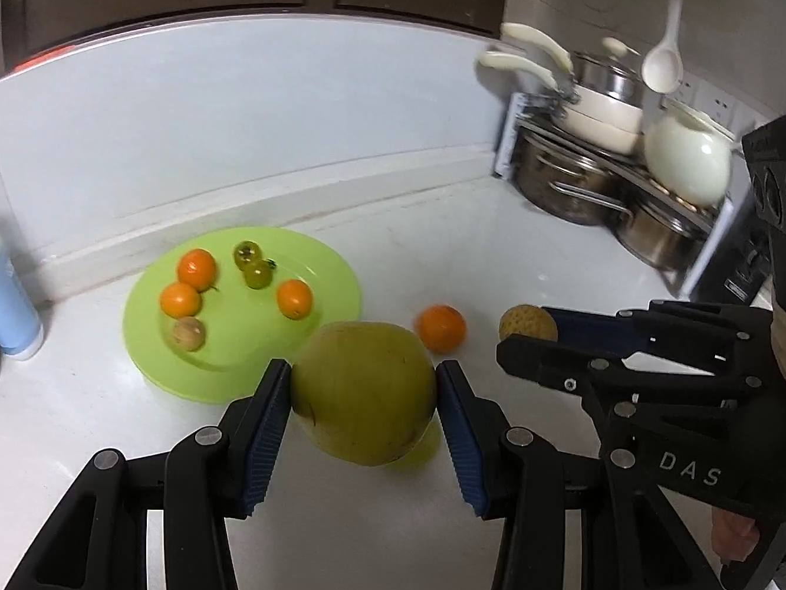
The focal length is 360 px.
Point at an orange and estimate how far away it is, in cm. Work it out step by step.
Position in the image: (441, 326)
Endpoints: (427, 308), (456, 348)
Span in the image = sqrt((456 - 427)^2 + (348 - 308)^2) = 49 px
Actual span: about 4.1 cm
Depth = focal length * actual span / span in the image = 360 * 4.1 / 49 = 30.1 cm
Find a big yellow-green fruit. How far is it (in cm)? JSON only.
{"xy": [362, 379], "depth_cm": 10.1}
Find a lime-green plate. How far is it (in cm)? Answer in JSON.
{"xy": [247, 331], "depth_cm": 30.0}
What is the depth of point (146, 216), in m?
0.34
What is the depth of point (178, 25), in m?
0.26
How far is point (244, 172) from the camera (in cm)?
38.7
